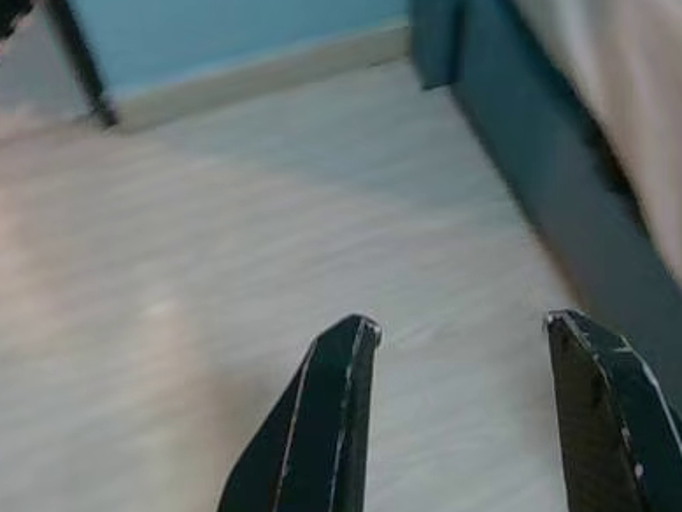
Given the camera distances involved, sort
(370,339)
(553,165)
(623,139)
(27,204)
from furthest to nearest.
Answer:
(27,204), (553,165), (623,139), (370,339)

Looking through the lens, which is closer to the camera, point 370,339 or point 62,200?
point 370,339

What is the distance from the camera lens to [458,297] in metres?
0.876

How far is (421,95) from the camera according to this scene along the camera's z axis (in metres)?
1.034

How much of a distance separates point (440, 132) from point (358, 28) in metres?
0.184

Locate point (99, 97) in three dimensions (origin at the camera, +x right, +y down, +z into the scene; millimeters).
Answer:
(-303, -201, 935)

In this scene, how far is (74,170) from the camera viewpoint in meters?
0.969

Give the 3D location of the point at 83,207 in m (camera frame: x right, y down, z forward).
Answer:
(-0.322, -0.062, 0.942)

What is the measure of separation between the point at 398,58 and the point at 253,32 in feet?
0.781

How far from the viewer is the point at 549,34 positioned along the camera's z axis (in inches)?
27.50

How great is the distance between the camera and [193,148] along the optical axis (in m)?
0.986

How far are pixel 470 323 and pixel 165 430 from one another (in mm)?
366

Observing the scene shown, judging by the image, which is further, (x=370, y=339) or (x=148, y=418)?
(x=148, y=418)

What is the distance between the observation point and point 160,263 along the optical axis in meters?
0.905

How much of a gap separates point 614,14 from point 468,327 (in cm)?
40.9

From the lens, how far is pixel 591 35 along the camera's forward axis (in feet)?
2.039

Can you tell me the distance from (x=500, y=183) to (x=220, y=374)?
0.436 meters

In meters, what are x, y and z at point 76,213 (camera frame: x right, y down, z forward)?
(-0.329, -0.055, 0.938)

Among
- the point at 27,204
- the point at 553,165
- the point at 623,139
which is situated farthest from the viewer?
the point at 27,204

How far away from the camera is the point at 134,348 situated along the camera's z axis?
863mm

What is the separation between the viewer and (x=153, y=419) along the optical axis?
832mm

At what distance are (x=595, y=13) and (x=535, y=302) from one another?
1.250 ft

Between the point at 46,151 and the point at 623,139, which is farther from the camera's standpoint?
the point at 46,151
